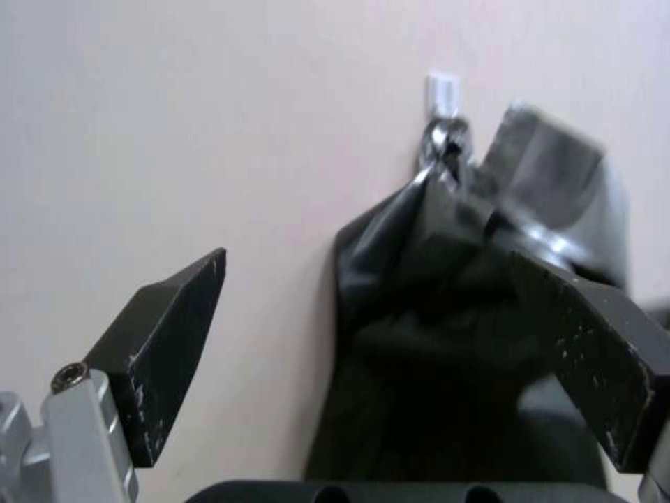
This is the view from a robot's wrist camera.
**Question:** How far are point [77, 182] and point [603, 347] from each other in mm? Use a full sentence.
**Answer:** The actual distance between point [77, 182] and point [603, 347] is close to 425 millimeters.

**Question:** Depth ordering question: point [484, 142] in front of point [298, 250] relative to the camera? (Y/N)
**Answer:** N

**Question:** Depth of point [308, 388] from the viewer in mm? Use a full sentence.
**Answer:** The depth of point [308, 388] is 389 millimeters.

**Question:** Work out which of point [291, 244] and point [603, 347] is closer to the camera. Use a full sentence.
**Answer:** Looking at point [291, 244] and point [603, 347], the camera sits closer to point [603, 347].

